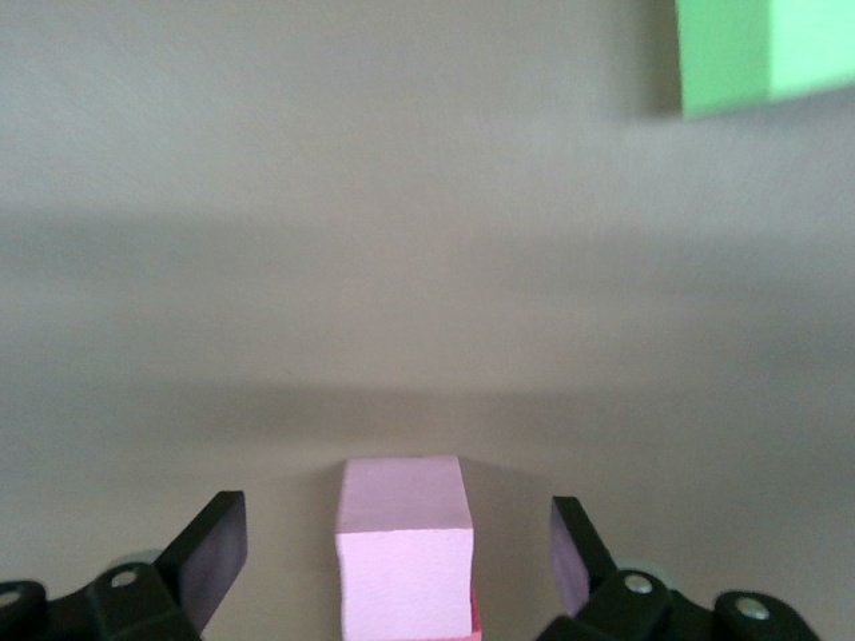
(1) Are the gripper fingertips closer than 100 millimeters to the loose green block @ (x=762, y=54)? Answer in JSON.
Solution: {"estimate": false}
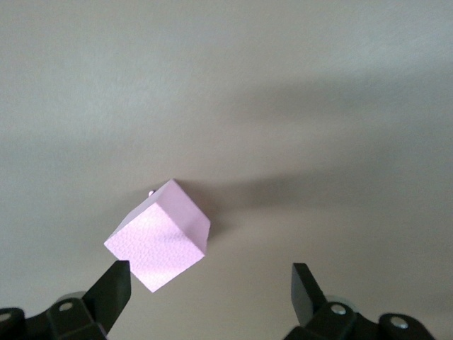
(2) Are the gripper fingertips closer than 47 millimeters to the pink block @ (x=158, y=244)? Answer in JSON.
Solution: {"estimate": false}
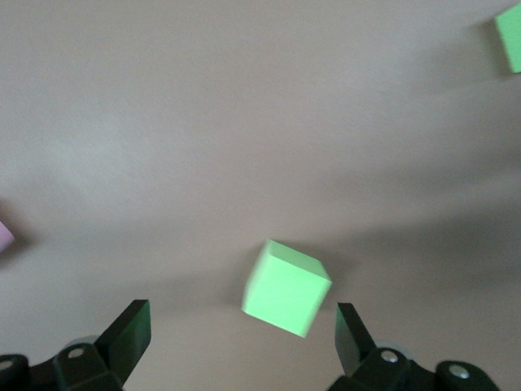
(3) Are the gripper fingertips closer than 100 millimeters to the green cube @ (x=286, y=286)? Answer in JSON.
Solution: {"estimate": false}
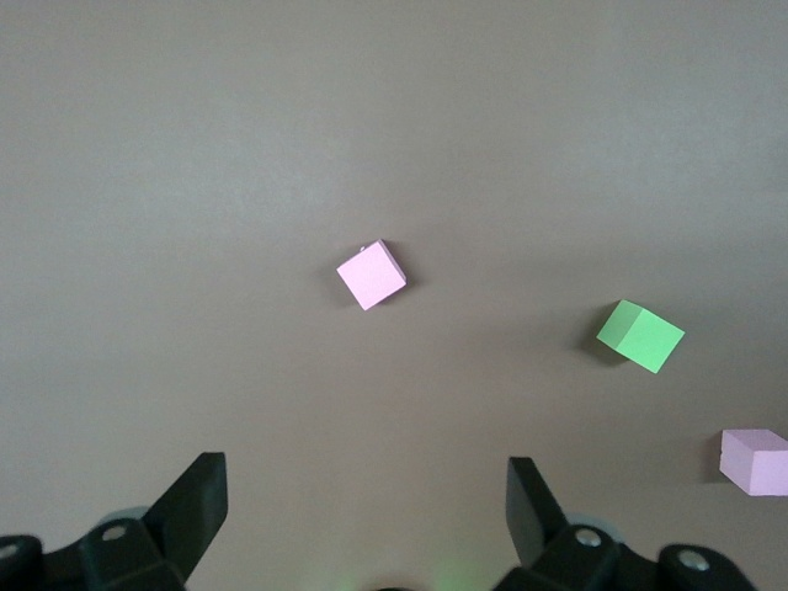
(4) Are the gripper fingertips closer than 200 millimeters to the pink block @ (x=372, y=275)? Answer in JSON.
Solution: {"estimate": false}
